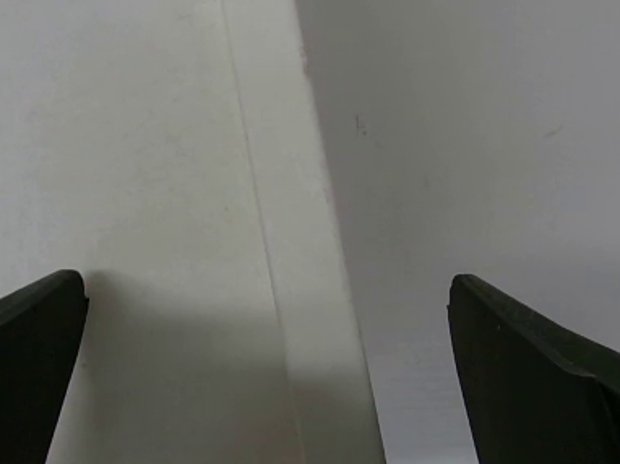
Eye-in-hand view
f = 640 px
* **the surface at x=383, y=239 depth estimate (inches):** 15.5
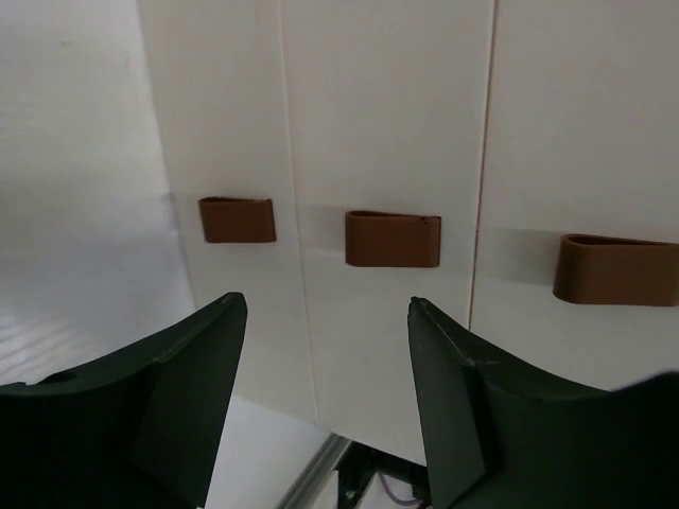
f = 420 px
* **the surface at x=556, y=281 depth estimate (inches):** 5.5
